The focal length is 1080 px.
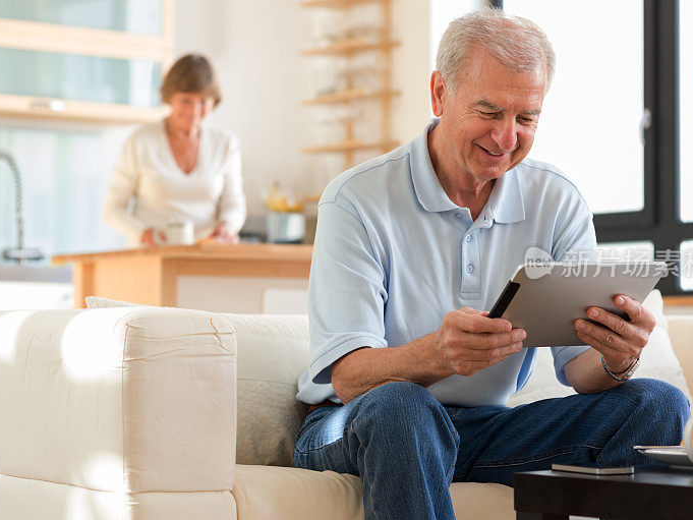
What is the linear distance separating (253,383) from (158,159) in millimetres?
2386

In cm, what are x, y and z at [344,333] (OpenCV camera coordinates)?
(0, 12, 176)

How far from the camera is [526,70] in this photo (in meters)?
1.85

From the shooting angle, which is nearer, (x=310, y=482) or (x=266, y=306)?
(x=310, y=482)

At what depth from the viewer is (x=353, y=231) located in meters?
1.85

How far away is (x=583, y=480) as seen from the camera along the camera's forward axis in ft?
4.08

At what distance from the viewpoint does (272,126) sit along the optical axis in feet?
19.5

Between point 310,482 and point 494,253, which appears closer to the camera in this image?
point 310,482

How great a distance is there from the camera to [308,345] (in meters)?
2.11

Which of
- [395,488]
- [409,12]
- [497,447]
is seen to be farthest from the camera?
[409,12]

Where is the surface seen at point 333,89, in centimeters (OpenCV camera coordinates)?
(-7, -91, 572)

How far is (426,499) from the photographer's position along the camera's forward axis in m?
1.50

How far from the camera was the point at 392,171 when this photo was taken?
196cm

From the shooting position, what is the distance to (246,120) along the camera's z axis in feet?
19.5

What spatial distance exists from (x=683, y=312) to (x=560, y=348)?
216cm

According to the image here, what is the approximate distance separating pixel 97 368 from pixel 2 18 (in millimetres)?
4140

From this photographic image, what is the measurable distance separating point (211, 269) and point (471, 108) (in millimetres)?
1813

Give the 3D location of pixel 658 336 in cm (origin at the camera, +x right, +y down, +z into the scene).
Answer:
(69, 17, 239)

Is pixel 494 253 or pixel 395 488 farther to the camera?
pixel 494 253

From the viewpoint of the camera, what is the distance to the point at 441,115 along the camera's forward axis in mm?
1995

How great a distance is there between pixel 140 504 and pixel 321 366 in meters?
0.41

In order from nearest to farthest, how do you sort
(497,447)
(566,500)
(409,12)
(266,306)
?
(566,500) → (497,447) → (266,306) → (409,12)

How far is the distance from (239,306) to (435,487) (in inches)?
83.5
